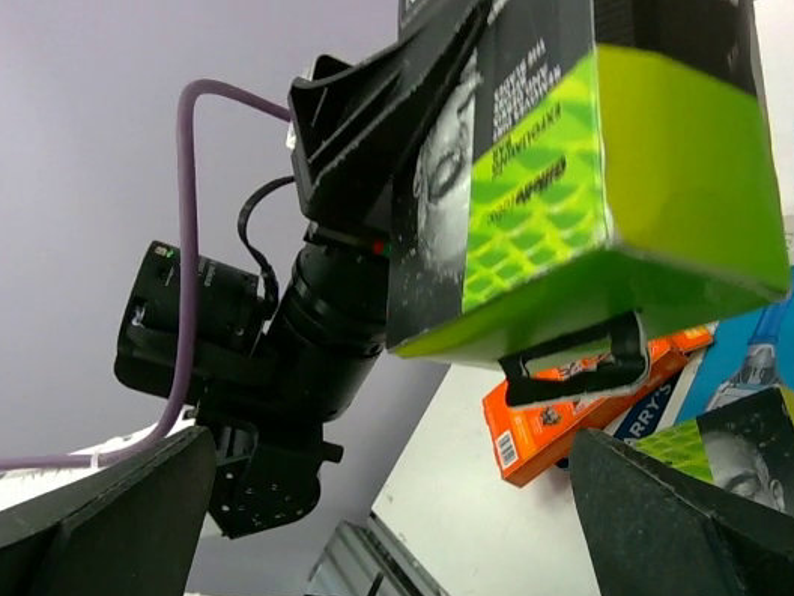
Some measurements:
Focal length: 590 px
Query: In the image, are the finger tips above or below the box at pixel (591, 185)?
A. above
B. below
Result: B
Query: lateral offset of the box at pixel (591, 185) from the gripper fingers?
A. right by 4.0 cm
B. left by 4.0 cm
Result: A
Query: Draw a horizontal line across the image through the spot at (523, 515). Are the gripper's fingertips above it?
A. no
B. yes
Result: B
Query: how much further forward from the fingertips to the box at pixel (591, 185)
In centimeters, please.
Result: 1.3 cm
